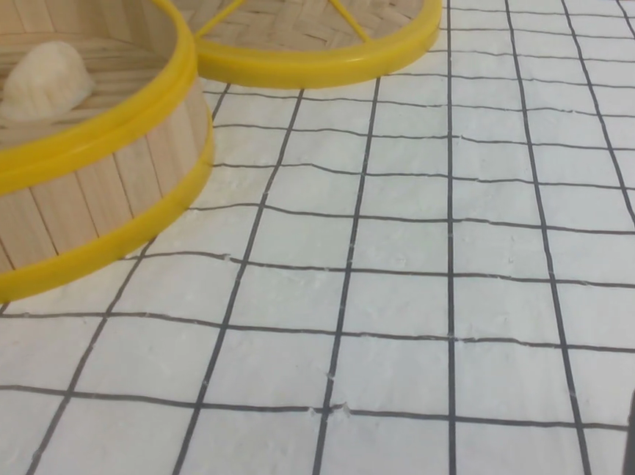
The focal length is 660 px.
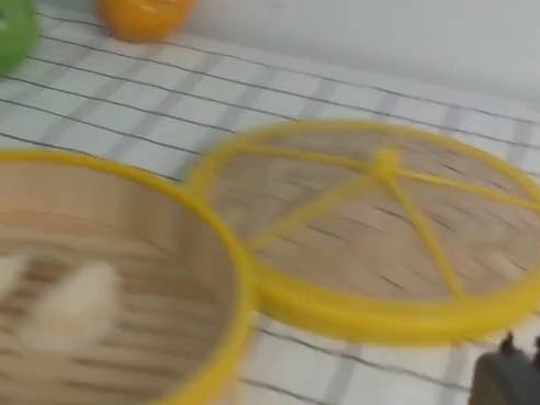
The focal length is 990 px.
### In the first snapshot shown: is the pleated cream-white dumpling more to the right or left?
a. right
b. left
b

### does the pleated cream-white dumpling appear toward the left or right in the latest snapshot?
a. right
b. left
b

